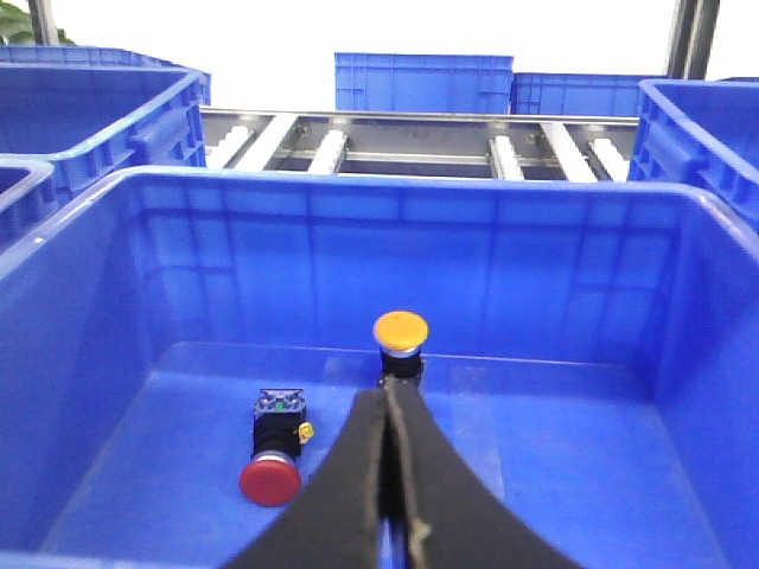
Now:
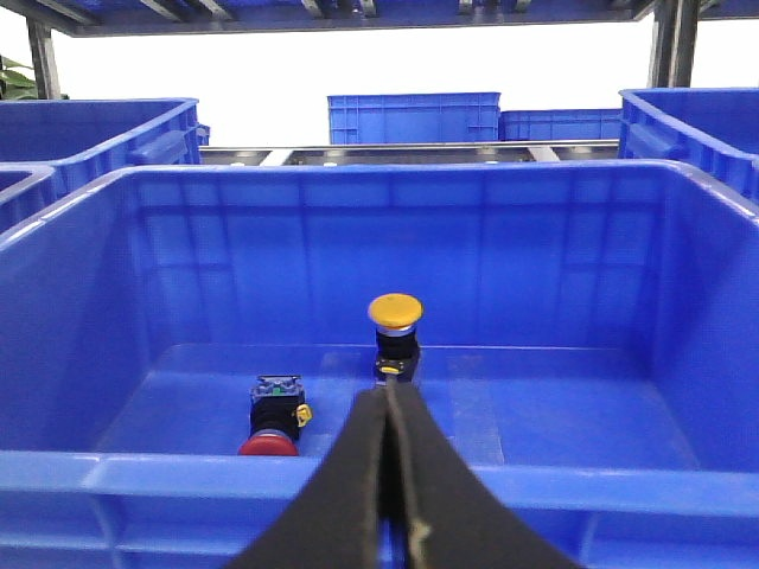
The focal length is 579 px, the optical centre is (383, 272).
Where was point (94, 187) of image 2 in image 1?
[95, 193]
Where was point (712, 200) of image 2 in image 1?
[731, 243]
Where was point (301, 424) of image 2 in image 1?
[303, 441]
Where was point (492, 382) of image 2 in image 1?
[494, 398]
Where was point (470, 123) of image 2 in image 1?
[481, 88]
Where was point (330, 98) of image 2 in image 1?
[337, 55]
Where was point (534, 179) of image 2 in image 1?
[549, 200]
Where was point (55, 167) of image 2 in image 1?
[53, 163]
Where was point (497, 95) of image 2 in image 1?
[510, 59]
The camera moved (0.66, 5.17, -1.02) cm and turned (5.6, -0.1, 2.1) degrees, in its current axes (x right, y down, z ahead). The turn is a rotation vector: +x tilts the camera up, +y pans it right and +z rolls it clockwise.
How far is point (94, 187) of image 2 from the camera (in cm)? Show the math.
Same point in image 1: (95, 193)
Lens distortion: small
Corrected for the turn = (95, 193) rotated by (-5.6, 0.1, -2.1) degrees = (97, 261)
Disparity in y = 261 - 187 = 74 px
Pixels from centre = 261 - 272 = -11 px
Depth = (focal length * move down - pixels from centre * move ahead) / disparity = (579 * 5.17 - (-11) * (-1.02)) / 74 = (2993.43 - 11.22) / 74 = 2982.21 / 74 = 40.3 cm
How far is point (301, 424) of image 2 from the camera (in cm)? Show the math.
Same point in image 1: (303, 441)
Lens distortion: small
Corrected for the turn = (303, 441) rotated by (-5.6, 0.1, -2.1) degrees = (309, 507)
Disparity in y = 507 - 424 = 83 px
Pixels from centre = 507 - 272 = 235 px
Depth = (focal length * move down - pixels from centre * move ahead) / disparity = (579 * 5.17 - 235 * (-1.02)) / 83 = (2993.43 - (-239.7)) / 83 = 3233.13 / 83 = 39.0 cm
